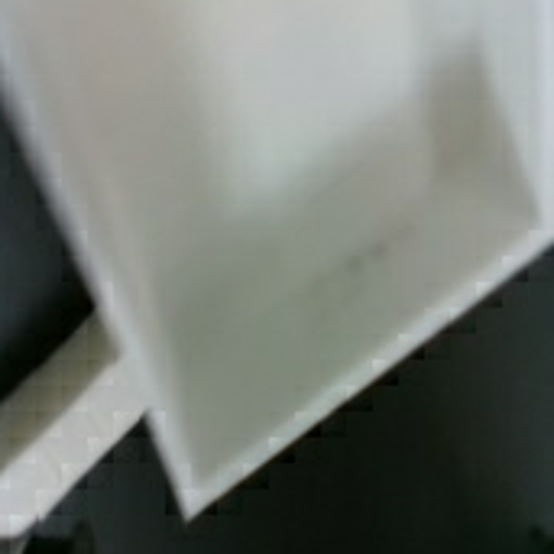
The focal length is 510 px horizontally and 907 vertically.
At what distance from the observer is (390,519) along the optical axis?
0.298m

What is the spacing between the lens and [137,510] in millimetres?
240

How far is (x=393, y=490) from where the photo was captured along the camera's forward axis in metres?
0.292

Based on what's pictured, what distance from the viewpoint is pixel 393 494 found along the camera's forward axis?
11.51 inches

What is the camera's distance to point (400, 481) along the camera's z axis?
291 millimetres

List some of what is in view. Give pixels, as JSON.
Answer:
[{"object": "housing", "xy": [296, 173]}]

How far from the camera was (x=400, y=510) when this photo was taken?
0.298 m
